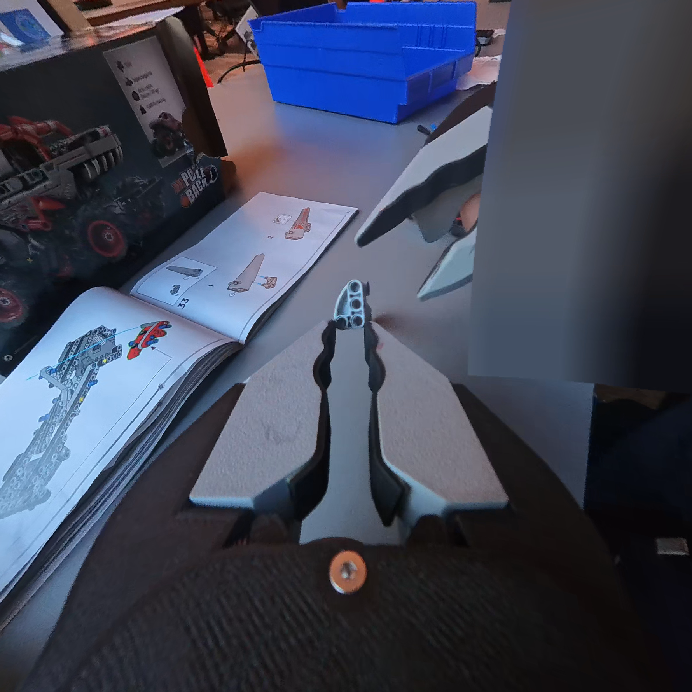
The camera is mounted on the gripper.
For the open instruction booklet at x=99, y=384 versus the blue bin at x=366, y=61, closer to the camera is the open instruction booklet.
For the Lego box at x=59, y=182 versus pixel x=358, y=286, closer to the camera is pixel x=358, y=286.
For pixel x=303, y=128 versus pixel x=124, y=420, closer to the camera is pixel x=124, y=420.
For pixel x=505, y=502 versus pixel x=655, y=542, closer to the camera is pixel x=505, y=502.
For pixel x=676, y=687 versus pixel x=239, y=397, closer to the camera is pixel x=239, y=397.
